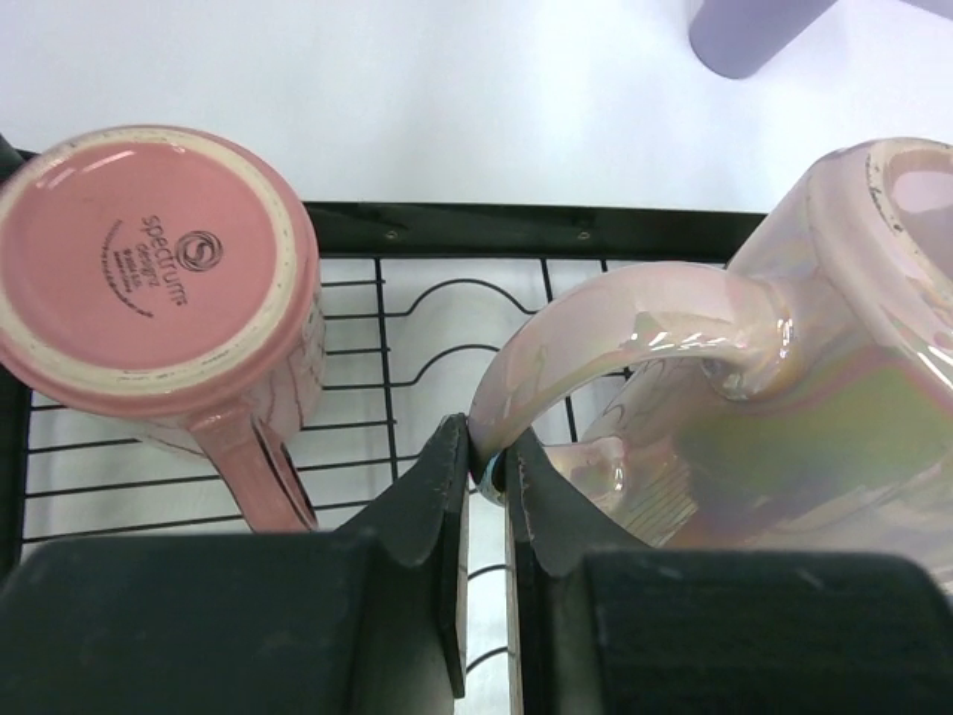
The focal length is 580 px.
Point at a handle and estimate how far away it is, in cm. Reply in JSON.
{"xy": [646, 312], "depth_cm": 9.9}
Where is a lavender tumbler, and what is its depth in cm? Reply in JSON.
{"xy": [736, 36], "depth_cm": 39.6}
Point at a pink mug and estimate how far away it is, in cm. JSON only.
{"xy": [160, 286], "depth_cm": 15.6}
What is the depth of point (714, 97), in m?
0.418
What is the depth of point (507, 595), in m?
0.122
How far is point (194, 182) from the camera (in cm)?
16.4
